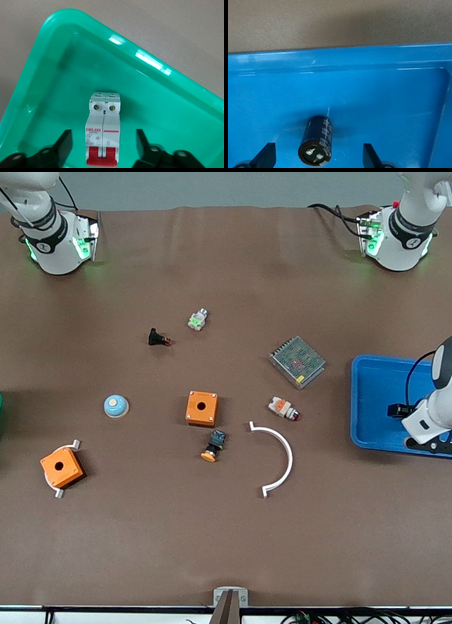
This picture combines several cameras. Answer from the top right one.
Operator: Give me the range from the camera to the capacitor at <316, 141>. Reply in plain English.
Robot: The distance from the camera to the capacitor at <316, 141> is 12.4 cm.
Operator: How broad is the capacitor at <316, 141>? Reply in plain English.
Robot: From the image, the width of the capacitor at <316, 141> is estimated at 2.7 cm.
